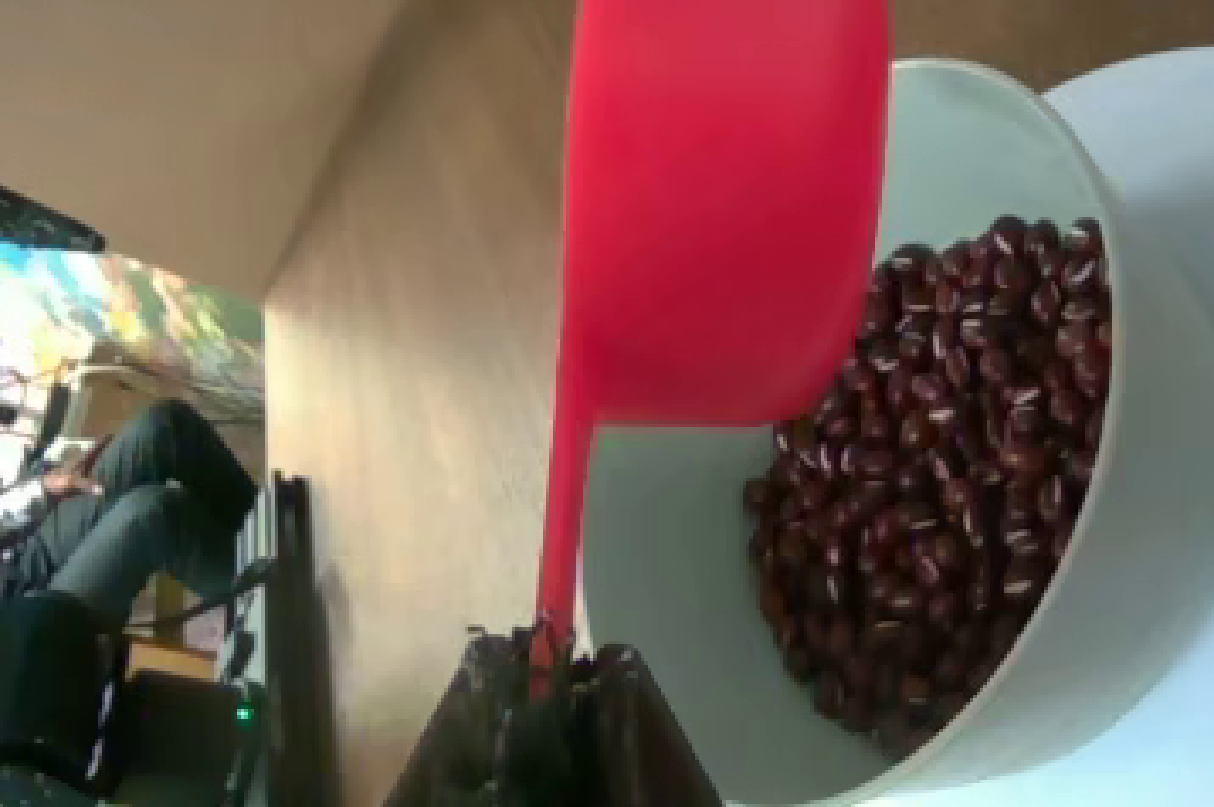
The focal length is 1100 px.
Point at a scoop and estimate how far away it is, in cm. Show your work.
Position in the image: (730, 5)
Endpoints: (565, 250), (866, 272)
Size in the image = sqrt((866 - 565)^2 + (272 - 250)^2) = 302 px
Physical size ≈ 2.8 cm
Depth = focal length * physical size / size in the image = 1100 * 2.8 / 302 = 10.2 cm
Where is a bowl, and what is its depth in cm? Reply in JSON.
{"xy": [985, 161], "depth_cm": 19.1}
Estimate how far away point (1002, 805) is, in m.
0.174
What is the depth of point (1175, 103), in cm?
18.8
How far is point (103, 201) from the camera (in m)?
0.976
